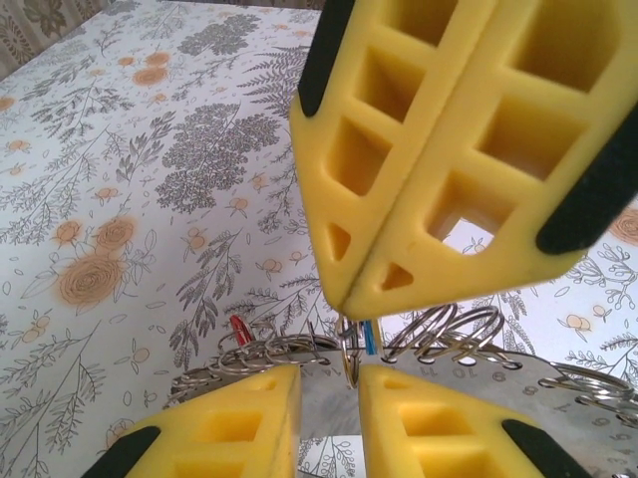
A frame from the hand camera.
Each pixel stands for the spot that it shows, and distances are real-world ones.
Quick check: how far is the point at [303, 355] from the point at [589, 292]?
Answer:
about 23.1 centimetres
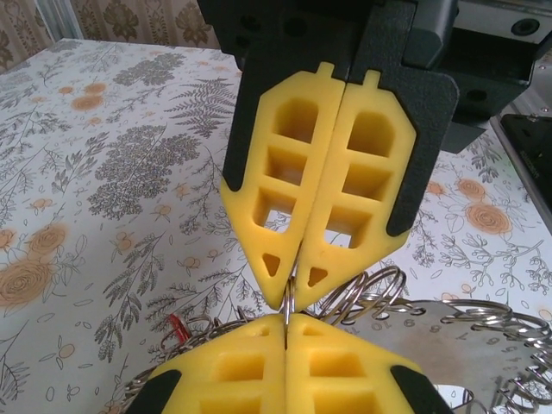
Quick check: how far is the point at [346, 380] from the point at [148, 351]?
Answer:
about 19.9 centimetres
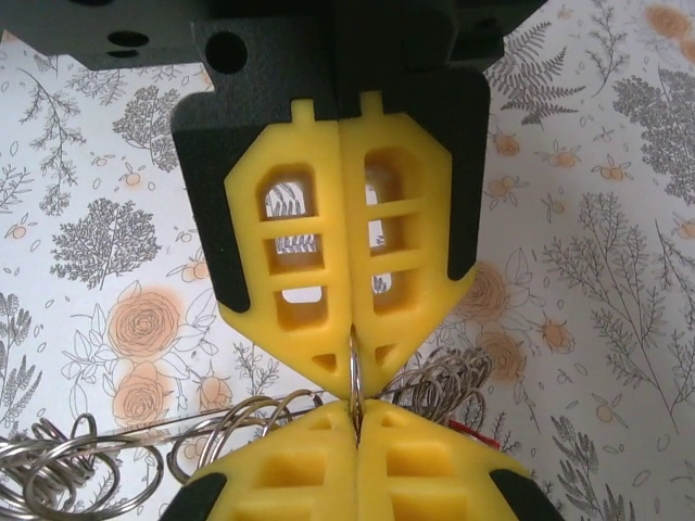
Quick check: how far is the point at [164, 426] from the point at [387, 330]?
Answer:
about 18.0 centimetres
